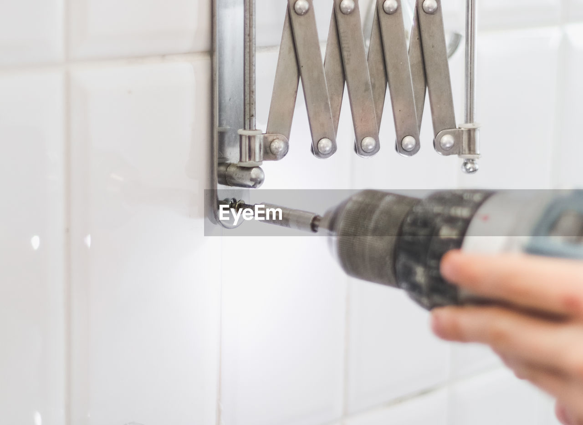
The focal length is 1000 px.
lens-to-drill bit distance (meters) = 0.716
